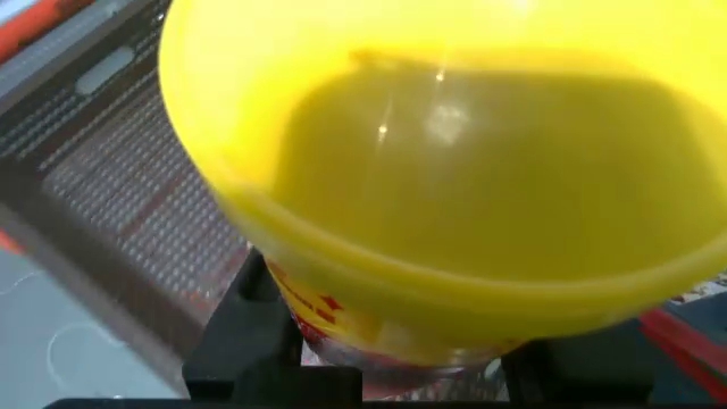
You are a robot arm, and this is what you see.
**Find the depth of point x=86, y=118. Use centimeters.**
44.6 cm

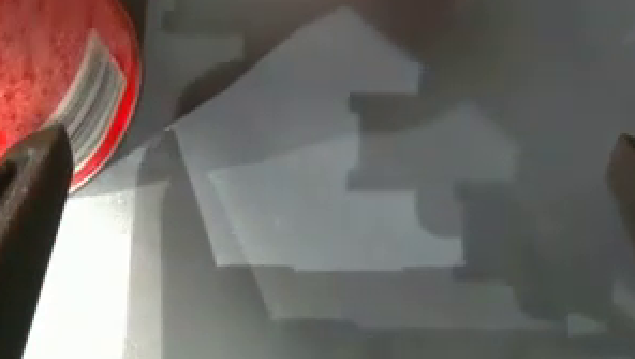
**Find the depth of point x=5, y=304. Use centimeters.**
9.6 cm

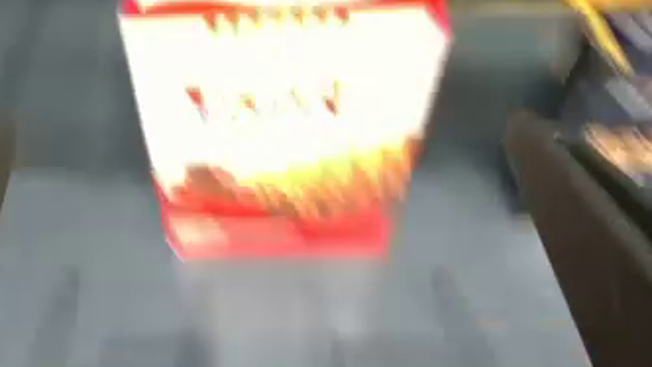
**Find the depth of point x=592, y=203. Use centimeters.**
10.4 cm

